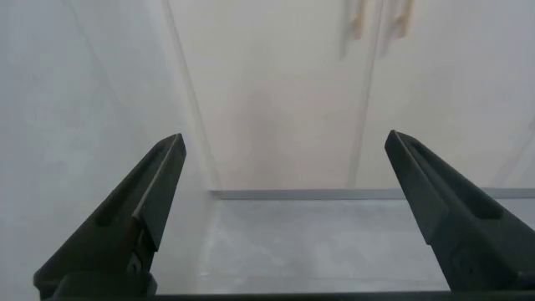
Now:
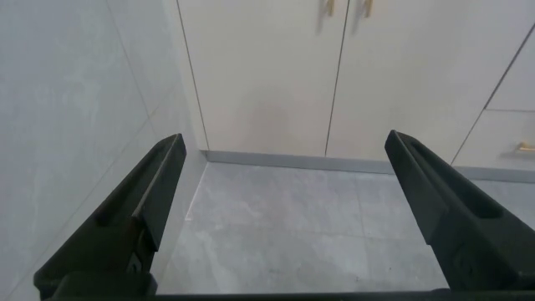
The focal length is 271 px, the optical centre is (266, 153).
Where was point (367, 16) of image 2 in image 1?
[402, 36]
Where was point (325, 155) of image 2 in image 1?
[352, 187]
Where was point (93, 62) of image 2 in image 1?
[77, 127]
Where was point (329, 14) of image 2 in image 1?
[357, 35]
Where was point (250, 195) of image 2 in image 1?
[270, 237]
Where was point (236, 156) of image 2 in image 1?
[249, 192]
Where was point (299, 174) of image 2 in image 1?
[322, 206]
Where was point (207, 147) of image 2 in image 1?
[218, 186]
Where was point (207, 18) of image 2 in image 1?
[211, 49]
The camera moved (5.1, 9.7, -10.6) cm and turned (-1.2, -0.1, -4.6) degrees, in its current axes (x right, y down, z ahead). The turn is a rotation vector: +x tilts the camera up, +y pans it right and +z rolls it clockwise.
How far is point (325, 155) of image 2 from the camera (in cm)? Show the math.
In image 1: (352, 187)
Lens distortion: small
Without the rotation = (352, 187) rotated by (1.2, 0.1, 4.6) degrees = (350, 188)
Shift in y = 188 − 155 = 33 px
Pixels from centre = 188 − 153 = 35 px
Depth = (focal length × move down − pixels from centre × move ahead) / shift = (271 × 9.7 − 35 × (-10.6)) / 33 = (2628.7 − (-371)) / 33 = 2999.7 / 33 = 90.9 cm
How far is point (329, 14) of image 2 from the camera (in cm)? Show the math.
In image 1: (357, 35)
Lens distortion: small
Without the rotation = (357, 35) rotated by (1.2, 0.1, 4.6) degrees = (368, 36)
Shift in x = 368 − 329 = 39 px
Pixels from centre = 368 − 266 = 102 px
Depth = (focal length × move right − pixels from centre × move ahead) / shift = (271 × 5.1 − 102 × (-10.6)) / 39 = (1382.1 − (-1081.2)) / 39 = 2463.3 / 39 = 63.2 cm
